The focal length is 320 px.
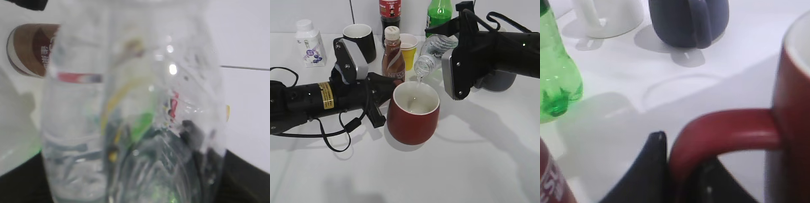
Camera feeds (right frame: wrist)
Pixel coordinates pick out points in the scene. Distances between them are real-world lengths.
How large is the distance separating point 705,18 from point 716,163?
22.9cm

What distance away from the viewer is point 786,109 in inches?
3.16

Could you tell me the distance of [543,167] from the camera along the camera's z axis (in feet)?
0.52

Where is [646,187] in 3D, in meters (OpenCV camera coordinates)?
(-0.007, 0.021, 0.083)

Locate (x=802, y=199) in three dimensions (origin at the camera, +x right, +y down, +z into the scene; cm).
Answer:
(3.1, 2.4, 8.4)

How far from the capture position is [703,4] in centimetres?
29.7

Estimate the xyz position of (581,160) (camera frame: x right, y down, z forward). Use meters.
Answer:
(-0.071, 0.044, 0.252)

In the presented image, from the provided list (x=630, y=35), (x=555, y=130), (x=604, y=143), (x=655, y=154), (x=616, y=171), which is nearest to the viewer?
(x=655, y=154)

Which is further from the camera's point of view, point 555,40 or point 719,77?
point 719,77

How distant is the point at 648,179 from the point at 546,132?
0.23 m

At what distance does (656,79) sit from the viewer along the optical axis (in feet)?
1.05

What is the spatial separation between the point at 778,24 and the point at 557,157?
26.8cm

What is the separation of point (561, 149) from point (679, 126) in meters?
0.10

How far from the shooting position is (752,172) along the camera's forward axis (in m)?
0.22

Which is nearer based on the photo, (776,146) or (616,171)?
(776,146)

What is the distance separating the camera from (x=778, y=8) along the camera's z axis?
39.5cm

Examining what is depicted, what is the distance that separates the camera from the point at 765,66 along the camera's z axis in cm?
30.5

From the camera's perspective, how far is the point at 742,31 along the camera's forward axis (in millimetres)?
366

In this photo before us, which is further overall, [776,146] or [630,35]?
[630,35]

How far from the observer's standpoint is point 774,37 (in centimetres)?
34.3

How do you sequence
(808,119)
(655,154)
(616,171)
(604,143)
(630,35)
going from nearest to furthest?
(808,119) → (655,154) → (616,171) → (604,143) → (630,35)

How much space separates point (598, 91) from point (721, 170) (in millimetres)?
248
